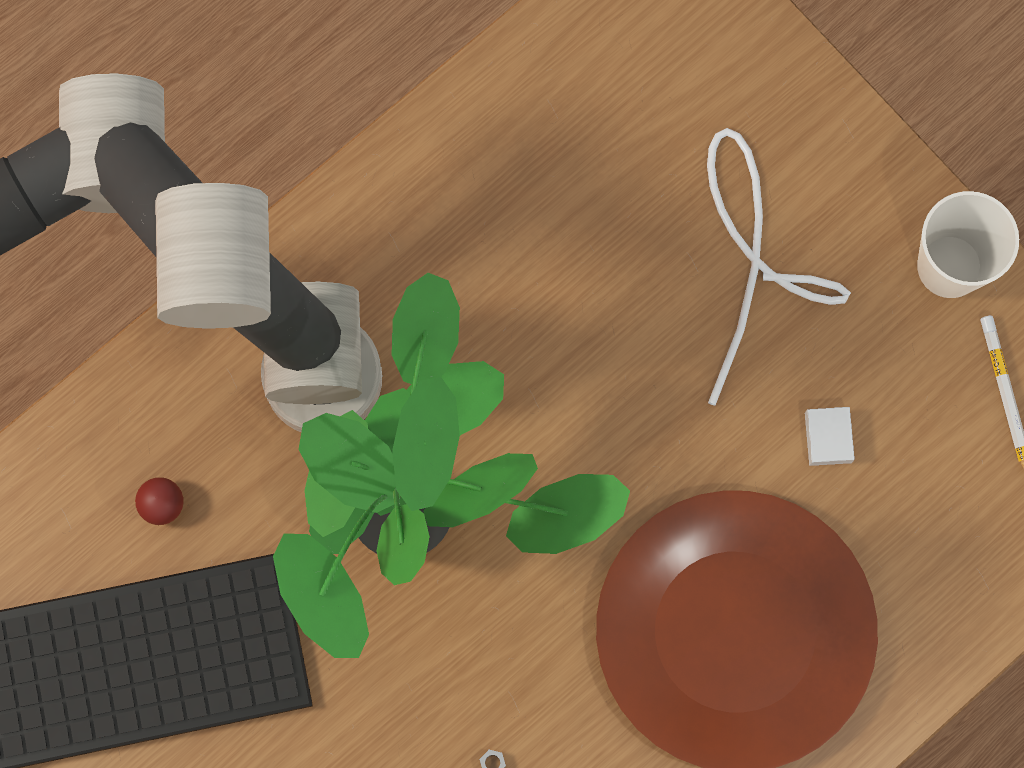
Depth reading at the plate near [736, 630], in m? 2.1
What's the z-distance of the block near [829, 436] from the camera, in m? 2.1
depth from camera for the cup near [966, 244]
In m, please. 2.2
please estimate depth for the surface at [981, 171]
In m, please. 3.0
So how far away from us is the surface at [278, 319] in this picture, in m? 1.8
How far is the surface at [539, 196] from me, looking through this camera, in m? 2.2
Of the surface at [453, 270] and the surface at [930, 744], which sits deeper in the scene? surface at [930, 744]
